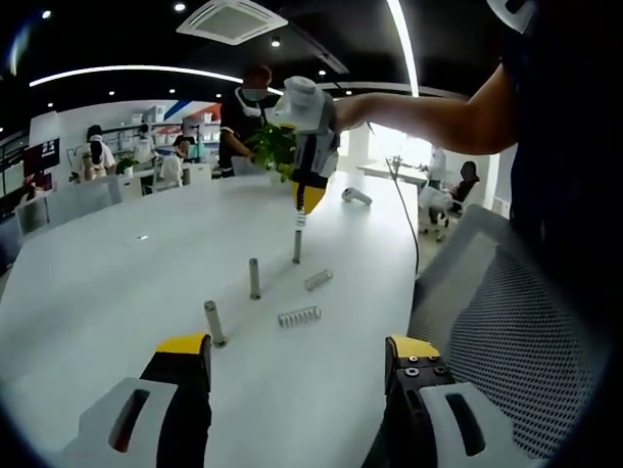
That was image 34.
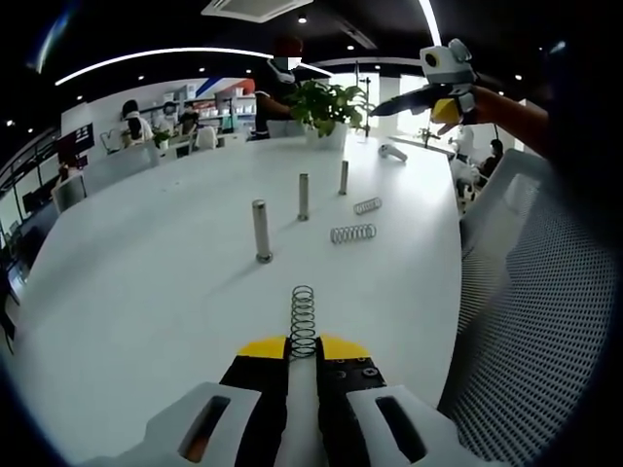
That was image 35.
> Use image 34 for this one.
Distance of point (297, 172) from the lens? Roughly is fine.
From the lens, point (297, 172) is about 34 cm away.
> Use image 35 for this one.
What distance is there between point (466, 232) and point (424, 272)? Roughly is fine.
From point (466, 232) to point (424, 272) it is 16 cm.
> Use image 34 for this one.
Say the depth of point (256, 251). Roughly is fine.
Point (256, 251) appears at a camera distance of 41 cm.
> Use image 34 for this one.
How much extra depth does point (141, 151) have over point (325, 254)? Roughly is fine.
The depth of point (141, 151) minus the depth of point (325, 254) comes out to 269 cm.
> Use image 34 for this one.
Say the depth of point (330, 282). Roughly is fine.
The estimated depth of point (330, 282) from the camera is 34 cm.
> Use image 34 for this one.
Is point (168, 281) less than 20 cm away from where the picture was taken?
no
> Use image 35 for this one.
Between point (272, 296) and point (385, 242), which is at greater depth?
Comparing point (272, 296) with point (385, 242), the object at greater depth is point (385, 242).
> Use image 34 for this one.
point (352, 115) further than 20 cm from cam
yes
